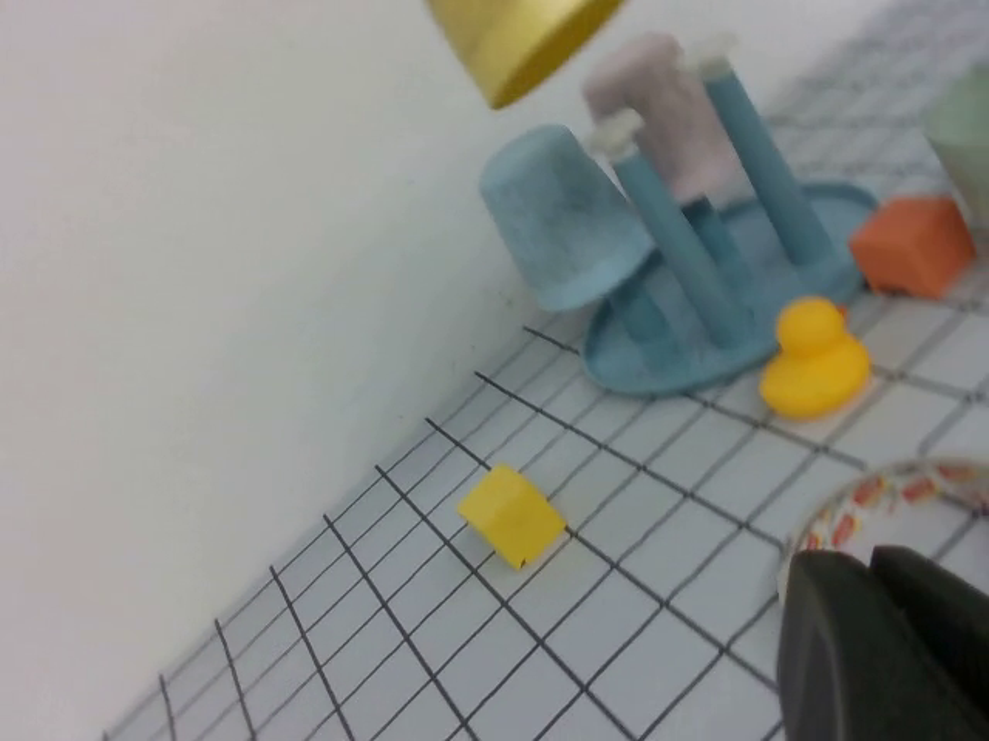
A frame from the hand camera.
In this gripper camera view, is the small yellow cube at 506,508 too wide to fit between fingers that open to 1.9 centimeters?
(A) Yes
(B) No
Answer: (A) Yes
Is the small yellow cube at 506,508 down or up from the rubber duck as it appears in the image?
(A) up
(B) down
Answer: (B) down
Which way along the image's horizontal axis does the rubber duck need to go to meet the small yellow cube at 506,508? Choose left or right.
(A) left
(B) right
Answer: (A) left
